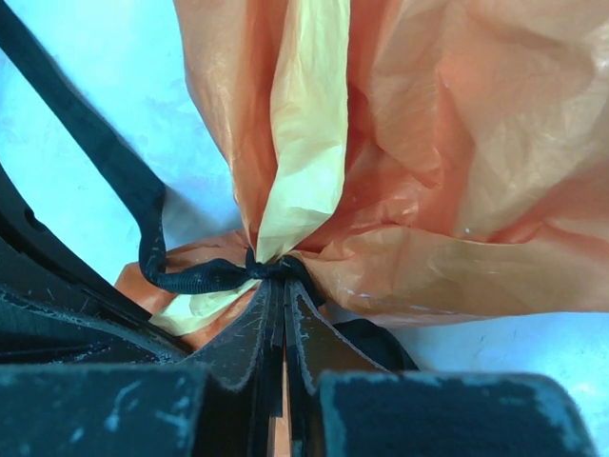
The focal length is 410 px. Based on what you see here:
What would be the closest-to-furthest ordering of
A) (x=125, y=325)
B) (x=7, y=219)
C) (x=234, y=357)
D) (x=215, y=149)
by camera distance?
(x=234, y=357), (x=7, y=219), (x=125, y=325), (x=215, y=149)

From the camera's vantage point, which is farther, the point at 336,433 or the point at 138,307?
the point at 138,307

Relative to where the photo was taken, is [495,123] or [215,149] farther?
[215,149]

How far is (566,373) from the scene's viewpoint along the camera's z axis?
0.476 ft

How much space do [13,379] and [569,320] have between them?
164 mm

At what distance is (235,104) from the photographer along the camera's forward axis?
0.139 meters

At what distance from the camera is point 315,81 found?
126 millimetres

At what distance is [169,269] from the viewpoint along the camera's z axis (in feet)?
0.535

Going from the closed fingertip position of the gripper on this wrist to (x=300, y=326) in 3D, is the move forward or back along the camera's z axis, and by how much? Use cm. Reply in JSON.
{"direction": "back", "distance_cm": 5.1}

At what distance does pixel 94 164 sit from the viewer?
24.6 cm

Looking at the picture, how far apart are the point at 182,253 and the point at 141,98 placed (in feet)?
0.383

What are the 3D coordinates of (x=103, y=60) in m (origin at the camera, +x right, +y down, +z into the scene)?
(-0.125, -0.104, 0.251)

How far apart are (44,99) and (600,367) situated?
0.334 metres

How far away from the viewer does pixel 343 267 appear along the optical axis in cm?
14.3

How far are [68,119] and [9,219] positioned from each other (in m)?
0.166

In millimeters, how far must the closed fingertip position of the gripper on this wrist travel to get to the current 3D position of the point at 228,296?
21

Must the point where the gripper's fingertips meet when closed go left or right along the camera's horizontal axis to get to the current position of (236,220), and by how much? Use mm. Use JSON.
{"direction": "left", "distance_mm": 26}

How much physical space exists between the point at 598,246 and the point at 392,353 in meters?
0.081

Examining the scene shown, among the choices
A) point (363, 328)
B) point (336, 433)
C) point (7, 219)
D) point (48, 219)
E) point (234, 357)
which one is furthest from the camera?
point (48, 219)

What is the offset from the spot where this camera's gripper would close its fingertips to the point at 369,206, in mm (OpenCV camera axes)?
(34, -31, 21)

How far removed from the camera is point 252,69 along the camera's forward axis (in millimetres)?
140

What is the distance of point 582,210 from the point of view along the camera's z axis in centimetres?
13.6

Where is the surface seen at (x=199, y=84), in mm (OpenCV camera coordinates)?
(-37, -51, 144)

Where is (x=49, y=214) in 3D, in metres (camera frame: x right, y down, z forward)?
(-0.167, -0.009, 0.263)

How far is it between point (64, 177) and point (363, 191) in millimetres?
201

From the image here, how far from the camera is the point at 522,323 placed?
15.2 centimetres

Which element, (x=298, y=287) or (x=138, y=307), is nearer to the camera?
(x=298, y=287)
